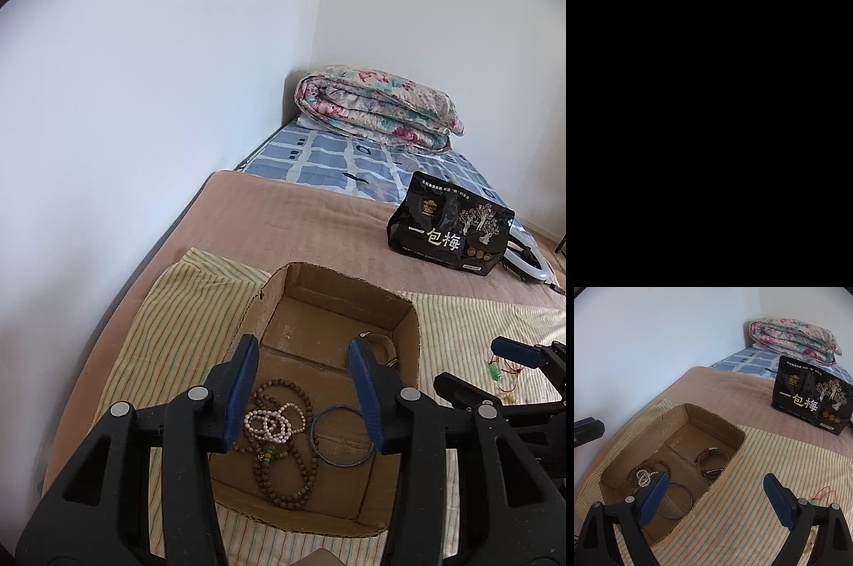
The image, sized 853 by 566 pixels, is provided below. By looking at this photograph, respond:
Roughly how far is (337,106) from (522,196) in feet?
5.031

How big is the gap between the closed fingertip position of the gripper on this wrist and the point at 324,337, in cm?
18.7

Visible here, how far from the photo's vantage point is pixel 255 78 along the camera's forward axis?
0.578m

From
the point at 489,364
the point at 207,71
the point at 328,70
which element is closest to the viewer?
the point at 489,364

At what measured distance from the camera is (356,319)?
13.10 inches

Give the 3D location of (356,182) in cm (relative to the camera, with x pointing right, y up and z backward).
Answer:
(19.0, 26.2, -64.7)

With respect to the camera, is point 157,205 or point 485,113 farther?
point 485,113

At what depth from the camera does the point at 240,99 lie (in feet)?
1.813

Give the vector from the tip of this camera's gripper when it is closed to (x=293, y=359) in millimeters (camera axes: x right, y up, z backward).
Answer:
(2, -54, -159)

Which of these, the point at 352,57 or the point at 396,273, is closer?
the point at 396,273

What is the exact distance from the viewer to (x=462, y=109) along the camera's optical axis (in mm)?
1061

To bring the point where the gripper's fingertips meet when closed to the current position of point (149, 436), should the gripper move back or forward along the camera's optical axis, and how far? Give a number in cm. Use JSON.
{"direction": "back", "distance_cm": 6.7}

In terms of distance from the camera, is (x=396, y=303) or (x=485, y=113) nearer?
(x=396, y=303)

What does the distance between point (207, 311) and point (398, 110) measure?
3.509 ft

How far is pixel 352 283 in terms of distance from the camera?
0.305 m

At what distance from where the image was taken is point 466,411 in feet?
0.207

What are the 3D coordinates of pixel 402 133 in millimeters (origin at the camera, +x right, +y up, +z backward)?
(496, 630, -925)

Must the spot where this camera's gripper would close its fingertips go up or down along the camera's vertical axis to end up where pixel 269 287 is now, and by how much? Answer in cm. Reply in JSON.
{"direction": "up", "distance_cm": 2.7}

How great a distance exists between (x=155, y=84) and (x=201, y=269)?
28.1 cm

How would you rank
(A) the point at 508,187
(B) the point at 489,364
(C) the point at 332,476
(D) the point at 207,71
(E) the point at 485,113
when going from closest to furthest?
(C) the point at 332,476, (B) the point at 489,364, (D) the point at 207,71, (E) the point at 485,113, (A) the point at 508,187

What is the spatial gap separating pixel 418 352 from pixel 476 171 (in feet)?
4.330

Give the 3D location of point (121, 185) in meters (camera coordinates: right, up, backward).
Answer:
(-0.217, 0.126, -0.293)

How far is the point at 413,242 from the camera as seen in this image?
16.98 inches

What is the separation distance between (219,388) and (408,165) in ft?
3.331

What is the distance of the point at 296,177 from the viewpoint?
644 millimetres

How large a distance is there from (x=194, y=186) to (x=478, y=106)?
164.9 centimetres

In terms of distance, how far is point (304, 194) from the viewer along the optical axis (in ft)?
1.791
